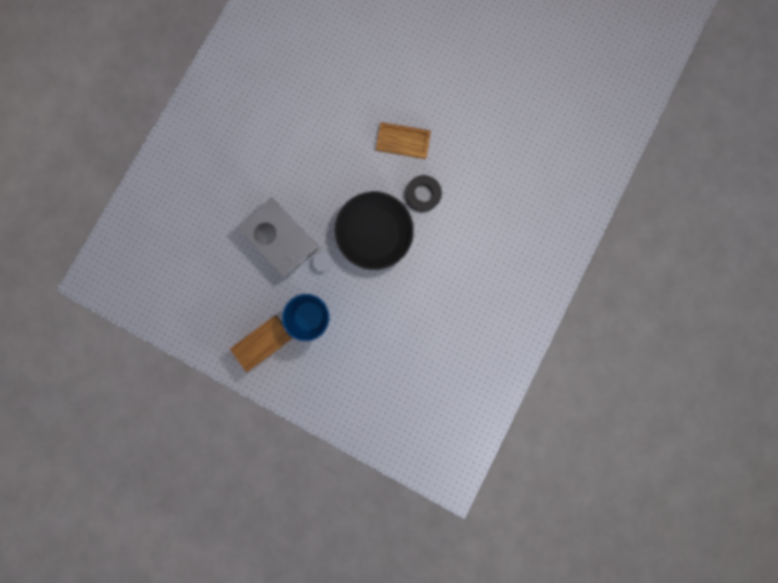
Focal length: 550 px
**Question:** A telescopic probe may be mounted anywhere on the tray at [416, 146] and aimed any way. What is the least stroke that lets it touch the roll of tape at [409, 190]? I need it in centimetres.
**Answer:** Approx. 3.4 centimetres

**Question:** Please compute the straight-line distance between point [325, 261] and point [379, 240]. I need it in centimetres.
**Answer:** Approx. 10.6 centimetres

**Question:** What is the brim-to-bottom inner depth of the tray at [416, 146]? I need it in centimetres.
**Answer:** Approx. 0.8 centimetres

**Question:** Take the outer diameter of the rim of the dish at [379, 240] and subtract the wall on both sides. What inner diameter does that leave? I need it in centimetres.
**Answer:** Approx. 13.0 centimetres

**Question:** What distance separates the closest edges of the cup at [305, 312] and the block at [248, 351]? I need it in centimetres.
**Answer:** Approx. 1.0 centimetres

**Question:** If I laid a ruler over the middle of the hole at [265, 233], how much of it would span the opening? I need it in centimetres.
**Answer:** Approx. 4.0 centimetres

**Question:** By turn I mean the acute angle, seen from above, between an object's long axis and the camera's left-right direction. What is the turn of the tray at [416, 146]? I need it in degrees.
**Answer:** Approx. 10 degrees

